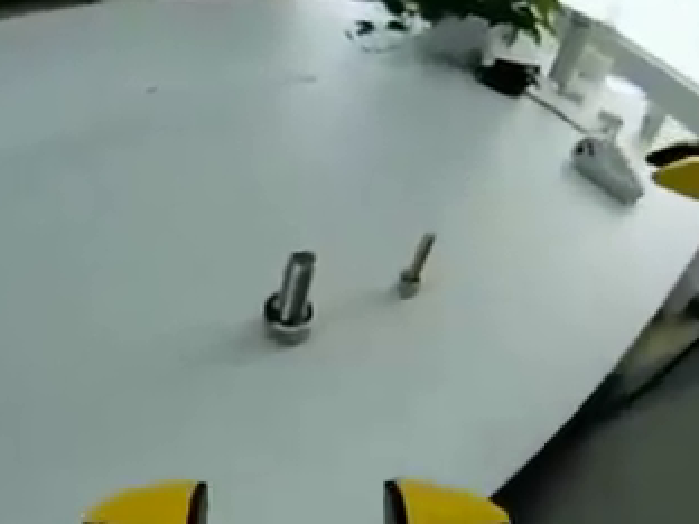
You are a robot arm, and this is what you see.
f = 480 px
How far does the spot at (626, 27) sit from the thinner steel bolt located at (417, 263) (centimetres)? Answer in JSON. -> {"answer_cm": 260.4}
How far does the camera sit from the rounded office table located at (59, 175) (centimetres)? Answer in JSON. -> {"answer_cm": 40.4}
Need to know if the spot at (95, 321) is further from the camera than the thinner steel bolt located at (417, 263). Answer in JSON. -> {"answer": false}
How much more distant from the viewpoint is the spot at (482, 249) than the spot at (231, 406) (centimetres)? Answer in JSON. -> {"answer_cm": 19.3}
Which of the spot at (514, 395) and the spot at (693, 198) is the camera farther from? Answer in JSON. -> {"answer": "spot at (514, 395)"}
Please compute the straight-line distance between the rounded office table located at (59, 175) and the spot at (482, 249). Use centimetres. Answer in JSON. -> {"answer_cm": 43.5}
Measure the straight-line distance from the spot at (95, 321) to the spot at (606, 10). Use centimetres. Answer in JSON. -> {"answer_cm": 281.0}
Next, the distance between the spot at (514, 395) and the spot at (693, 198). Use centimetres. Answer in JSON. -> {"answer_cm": 20.0}
